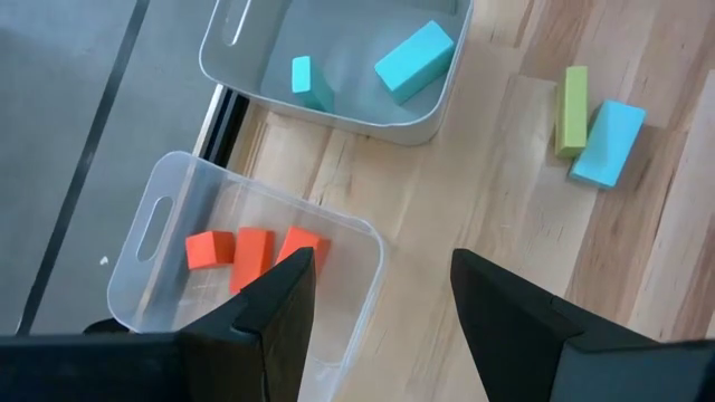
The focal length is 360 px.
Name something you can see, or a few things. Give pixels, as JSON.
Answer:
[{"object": "clear bin", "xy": [156, 223]}]

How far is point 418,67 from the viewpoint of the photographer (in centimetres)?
28.8

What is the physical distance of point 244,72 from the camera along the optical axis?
0.334 metres

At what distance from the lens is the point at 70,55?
1.662 meters

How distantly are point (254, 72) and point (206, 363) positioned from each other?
34.6 centimetres

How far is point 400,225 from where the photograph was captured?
30.9cm

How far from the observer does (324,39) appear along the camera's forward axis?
34.5 cm

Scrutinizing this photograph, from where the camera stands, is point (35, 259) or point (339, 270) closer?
point (339, 270)

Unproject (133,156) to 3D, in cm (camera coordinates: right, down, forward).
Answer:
(-94.3, -19.8, 149.5)

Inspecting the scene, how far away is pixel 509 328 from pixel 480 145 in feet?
0.816

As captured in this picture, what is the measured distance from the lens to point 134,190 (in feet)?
4.832

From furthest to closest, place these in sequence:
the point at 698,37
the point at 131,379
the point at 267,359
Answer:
the point at 698,37 → the point at 267,359 → the point at 131,379

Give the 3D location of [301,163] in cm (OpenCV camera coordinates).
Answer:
(-5.5, -3.8, 34.0)

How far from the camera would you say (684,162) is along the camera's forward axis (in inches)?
10.29

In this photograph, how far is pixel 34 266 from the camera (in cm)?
156.1

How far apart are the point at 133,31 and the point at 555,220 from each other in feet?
6.249

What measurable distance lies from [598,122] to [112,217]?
5.640 ft

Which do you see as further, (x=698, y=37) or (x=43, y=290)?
(x=43, y=290)
